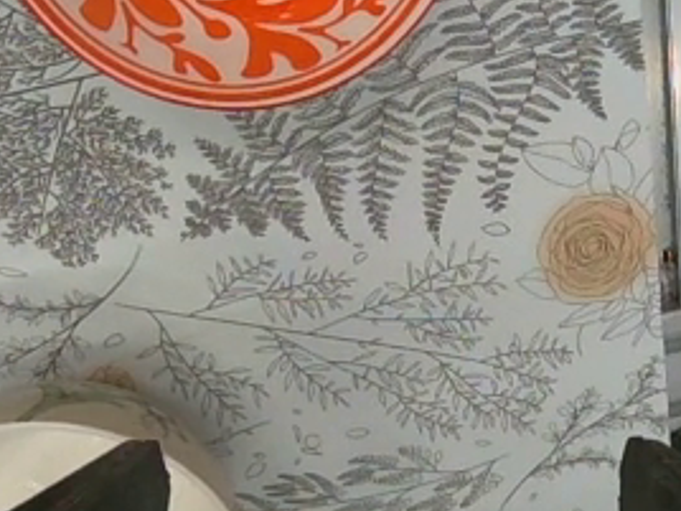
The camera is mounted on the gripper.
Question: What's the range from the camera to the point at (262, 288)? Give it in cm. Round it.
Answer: 33

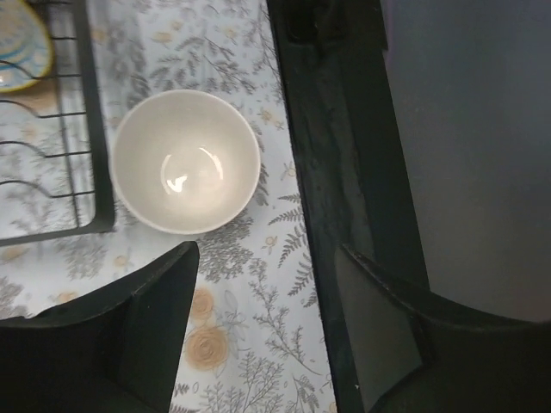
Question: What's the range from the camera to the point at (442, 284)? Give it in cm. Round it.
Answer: 36

